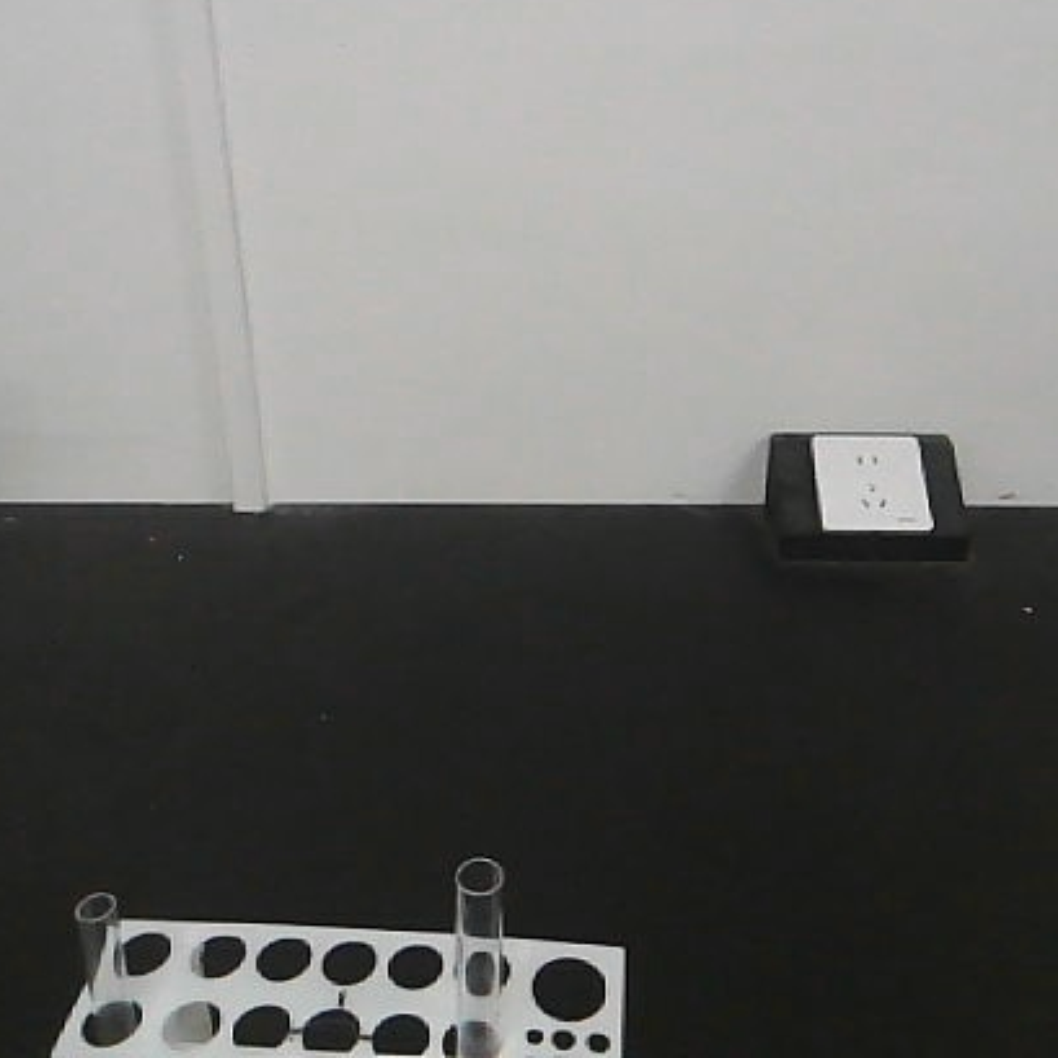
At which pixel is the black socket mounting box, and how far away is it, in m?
(836, 497), 0.990 m
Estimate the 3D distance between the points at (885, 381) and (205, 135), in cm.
56.1
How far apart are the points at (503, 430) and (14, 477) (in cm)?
42.2
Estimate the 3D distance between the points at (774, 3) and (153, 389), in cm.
57.1
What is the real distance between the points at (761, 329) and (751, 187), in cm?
11.5
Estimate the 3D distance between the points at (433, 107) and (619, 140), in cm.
14.0
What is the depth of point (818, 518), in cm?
98.9
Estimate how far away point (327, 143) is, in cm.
95.2
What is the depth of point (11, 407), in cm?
105.9
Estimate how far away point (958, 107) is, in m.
0.945
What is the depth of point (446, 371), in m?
1.035
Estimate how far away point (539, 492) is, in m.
1.078
